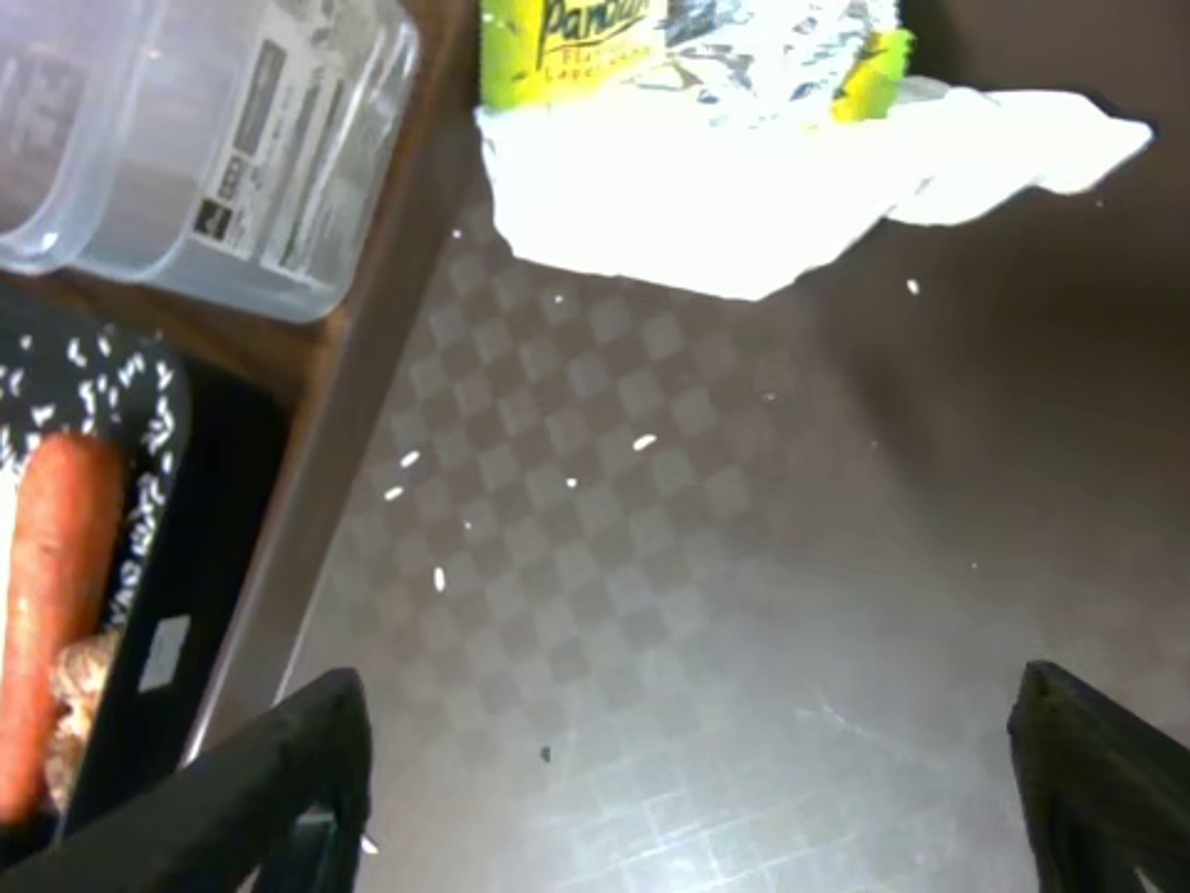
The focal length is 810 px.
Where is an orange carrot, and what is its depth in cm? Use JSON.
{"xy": [73, 484], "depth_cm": 26.4}
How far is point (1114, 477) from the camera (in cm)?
19.5
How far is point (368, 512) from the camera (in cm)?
25.6
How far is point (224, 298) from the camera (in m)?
0.240
